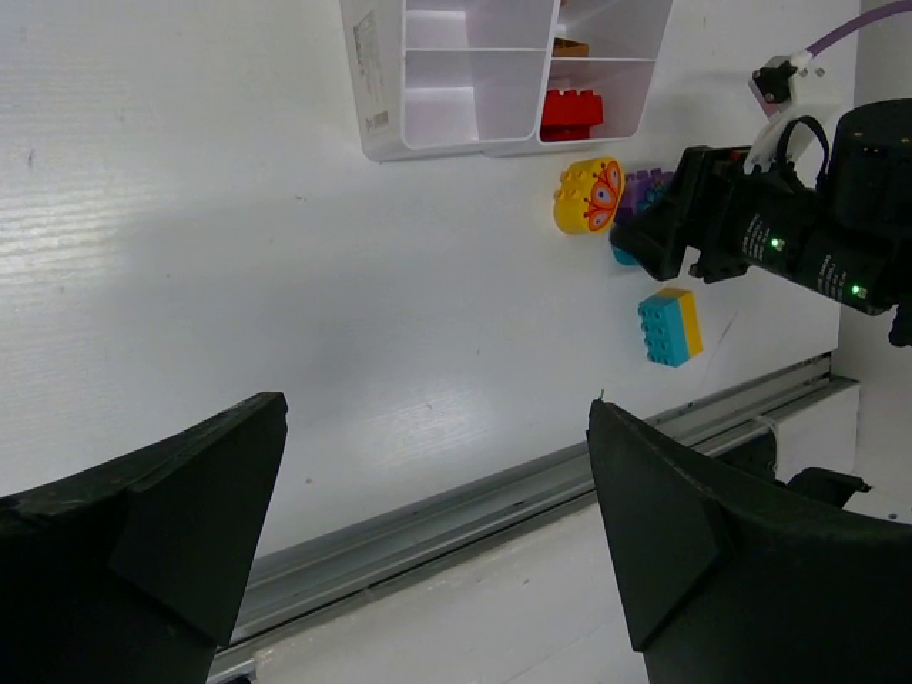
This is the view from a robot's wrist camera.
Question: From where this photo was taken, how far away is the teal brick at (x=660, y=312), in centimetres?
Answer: It's 51.2 centimetres away.

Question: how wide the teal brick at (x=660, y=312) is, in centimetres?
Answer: The teal brick at (x=660, y=312): about 3.7 centimetres.

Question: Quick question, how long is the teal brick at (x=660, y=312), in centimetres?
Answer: I make the teal brick at (x=660, y=312) about 6.8 centimetres.

